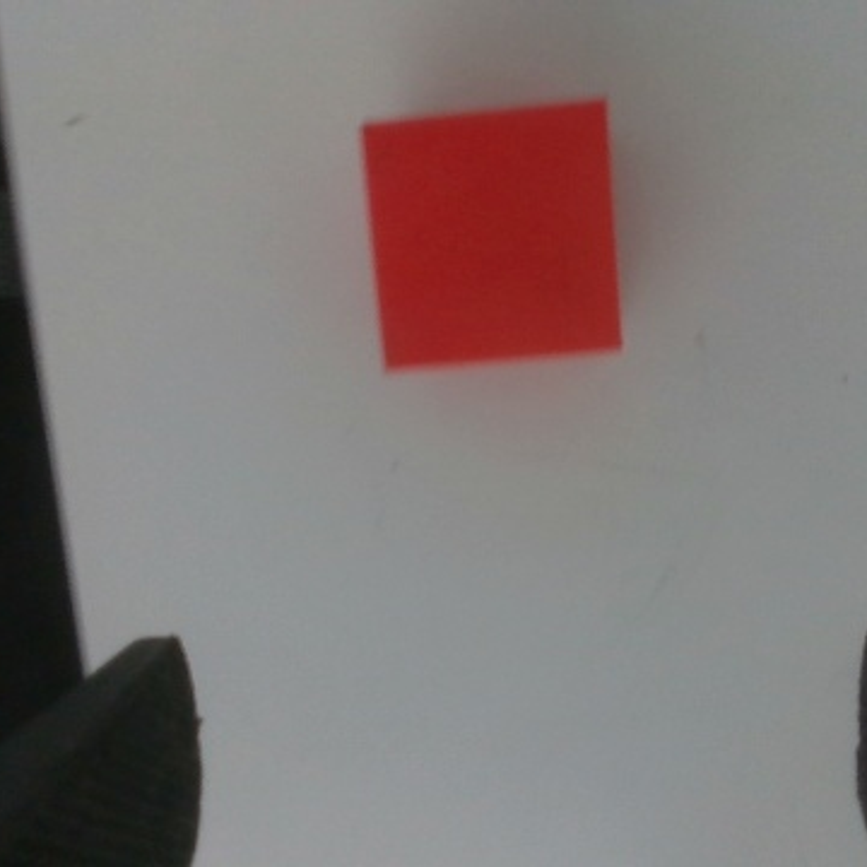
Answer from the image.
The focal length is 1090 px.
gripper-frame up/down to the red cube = 1.6 in up
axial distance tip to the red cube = 4.6 in
